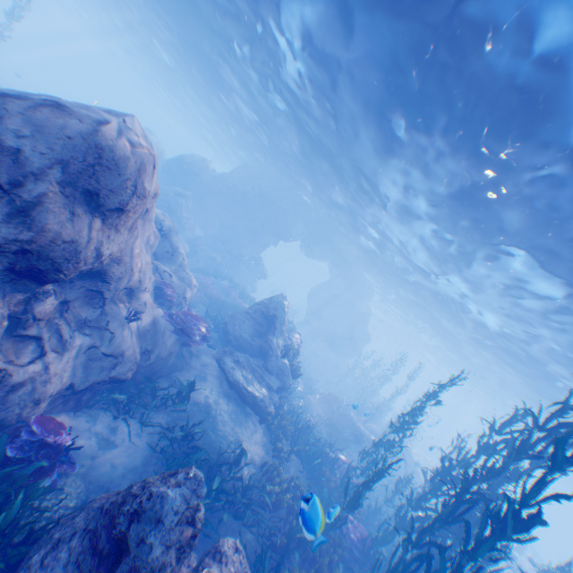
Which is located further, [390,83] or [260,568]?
[390,83]

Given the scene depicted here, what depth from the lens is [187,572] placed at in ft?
17.4

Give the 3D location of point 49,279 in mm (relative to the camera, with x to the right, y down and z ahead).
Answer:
(-4433, -126, 5363)

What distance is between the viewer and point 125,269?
7.56 meters

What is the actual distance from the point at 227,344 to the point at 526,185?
1261 cm

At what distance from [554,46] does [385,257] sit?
19.3 metres

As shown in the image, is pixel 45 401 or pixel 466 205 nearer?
pixel 45 401

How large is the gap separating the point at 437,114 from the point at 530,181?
3.54 meters

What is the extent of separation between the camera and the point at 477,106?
26.6ft

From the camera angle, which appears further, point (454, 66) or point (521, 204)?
point (521, 204)

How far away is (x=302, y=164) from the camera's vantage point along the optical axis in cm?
2212

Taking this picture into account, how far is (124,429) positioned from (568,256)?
1510cm

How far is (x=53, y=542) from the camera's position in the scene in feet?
13.2

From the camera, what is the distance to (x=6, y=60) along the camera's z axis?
151ft

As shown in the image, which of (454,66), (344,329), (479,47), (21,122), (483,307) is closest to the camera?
(21,122)

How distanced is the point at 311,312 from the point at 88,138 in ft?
115

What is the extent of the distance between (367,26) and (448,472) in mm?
13969

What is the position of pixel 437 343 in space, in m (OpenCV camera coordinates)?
(19.09, 7.19, 36.25)

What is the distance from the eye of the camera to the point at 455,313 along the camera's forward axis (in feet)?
75.0

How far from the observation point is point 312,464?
11.4 meters

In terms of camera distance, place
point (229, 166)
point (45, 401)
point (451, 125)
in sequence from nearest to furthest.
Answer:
point (45, 401) < point (451, 125) < point (229, 166)

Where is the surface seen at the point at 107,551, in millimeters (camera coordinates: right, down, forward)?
(-2443, 3618, 3918)

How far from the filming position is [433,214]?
14.1 metres
